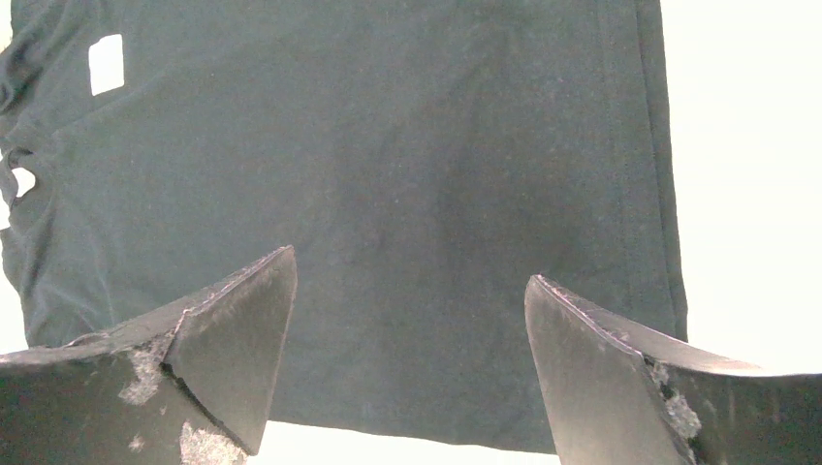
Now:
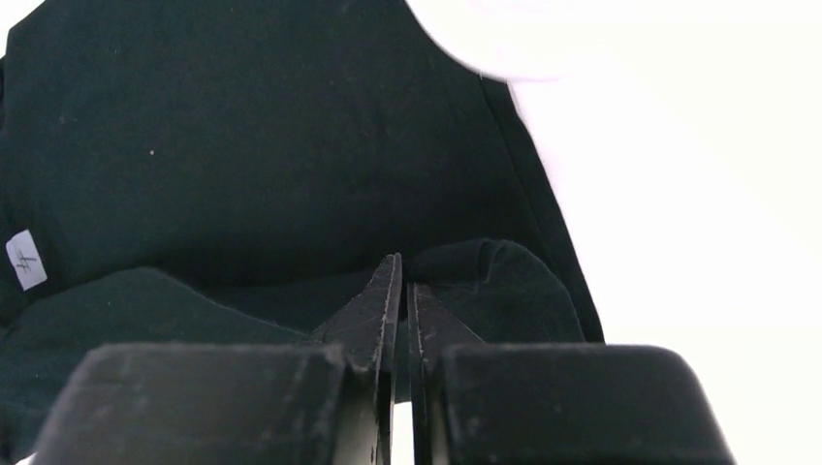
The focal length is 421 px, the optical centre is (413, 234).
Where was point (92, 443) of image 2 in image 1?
on the gripper
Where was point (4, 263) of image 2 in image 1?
[84, 91]
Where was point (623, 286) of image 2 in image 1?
[704, 179]
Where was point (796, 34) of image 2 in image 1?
out of view
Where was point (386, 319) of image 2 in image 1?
on the gripper
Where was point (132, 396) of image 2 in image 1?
on the gripper
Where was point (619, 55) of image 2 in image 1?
out of view
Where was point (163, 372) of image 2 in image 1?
on the gripper
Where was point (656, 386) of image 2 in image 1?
on the gripper
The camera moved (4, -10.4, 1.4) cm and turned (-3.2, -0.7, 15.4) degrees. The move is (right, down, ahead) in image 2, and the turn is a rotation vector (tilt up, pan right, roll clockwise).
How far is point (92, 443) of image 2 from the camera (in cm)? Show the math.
In image 1: it moves with the camera, so can't triangulate
Depth by eye ≈ 3.0 cm
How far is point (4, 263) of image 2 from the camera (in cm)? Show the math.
In image 1: (84, 91)
Lens distortion: small
Without the rotation = (84, 91) rotated by (3.2, 0.7, -15.4) degrees = (58, 159)
Disparity in y = 159 − 263 = -104 px
Pixels from centre = 159 − 234 = -75 px
Depth = (focal length × move down − pixels from centre × move ahead) / disparity = (421 × (-10.4) − (-75) × 1.4) / (-104) = (-4378.4 − (-105)) / (-104) = -4273.4 / (-104) = 41.1 cm
